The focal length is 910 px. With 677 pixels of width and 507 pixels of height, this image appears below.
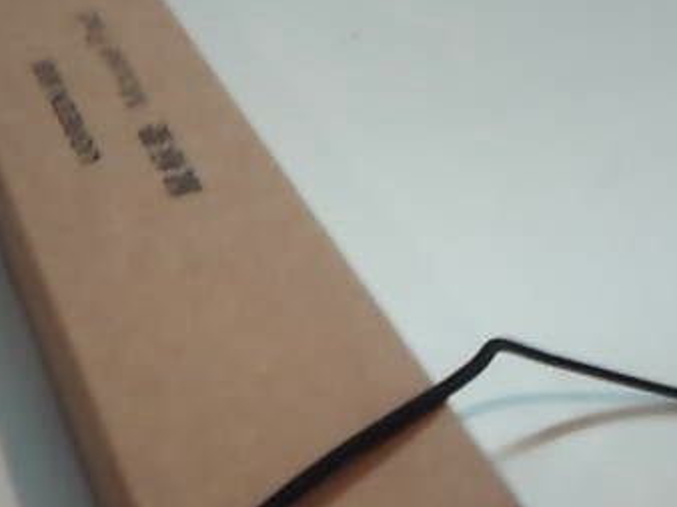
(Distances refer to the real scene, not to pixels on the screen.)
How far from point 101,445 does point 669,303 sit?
0.667 feet

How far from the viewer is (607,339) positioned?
28.9cm

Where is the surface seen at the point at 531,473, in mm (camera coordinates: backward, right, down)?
(-248, 52, 60)

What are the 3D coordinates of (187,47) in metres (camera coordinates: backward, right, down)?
(-0.261, -0.043, -0.059)

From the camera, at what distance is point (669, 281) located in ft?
1.02

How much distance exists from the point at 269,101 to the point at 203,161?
0.472 feet

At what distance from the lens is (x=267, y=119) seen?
1.164ft

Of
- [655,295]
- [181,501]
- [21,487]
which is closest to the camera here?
[181,501]

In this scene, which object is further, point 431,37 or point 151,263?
point 431,37

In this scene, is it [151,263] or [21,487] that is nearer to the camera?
[151,263]

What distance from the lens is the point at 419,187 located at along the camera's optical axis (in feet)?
1.10

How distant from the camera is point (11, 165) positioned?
0.712ft

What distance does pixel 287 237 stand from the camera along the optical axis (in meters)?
0.21

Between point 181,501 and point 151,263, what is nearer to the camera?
point 181,501

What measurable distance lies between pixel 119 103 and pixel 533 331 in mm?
143

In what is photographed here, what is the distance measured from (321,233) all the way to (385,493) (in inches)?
2.73

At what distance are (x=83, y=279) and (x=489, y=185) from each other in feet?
0.61

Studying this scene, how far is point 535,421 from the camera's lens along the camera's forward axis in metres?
0.26

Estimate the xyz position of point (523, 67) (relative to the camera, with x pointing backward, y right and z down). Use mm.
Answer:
(-401, 78, -78)

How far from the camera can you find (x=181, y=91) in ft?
0.81

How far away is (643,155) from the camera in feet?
1.19

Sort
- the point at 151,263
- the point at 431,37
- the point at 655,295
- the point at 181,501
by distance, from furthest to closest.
the point at 431,37, the point at 655,295, the point at 151,263, the point at 181,501

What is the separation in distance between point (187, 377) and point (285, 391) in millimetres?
20
